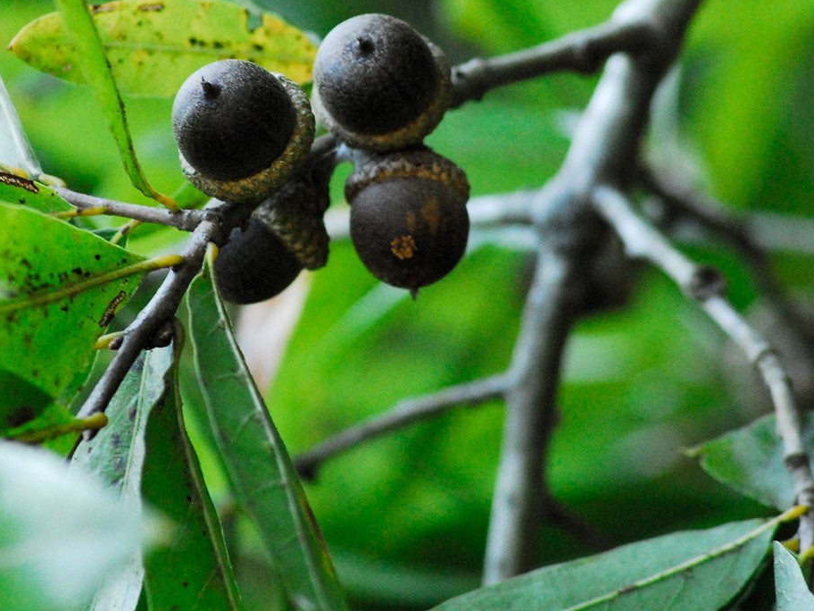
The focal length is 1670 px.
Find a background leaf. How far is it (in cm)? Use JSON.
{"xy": [169, 42], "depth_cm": 15.8}
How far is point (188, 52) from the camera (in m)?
0.16
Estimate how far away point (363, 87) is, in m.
0.14
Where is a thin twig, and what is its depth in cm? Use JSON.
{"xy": [735, 332], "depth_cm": 15.9}
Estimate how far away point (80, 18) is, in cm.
13.5
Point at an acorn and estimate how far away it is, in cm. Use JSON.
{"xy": [241, 129], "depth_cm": 13.9}
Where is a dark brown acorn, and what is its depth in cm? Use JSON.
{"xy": [409, 216], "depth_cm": 14.2}
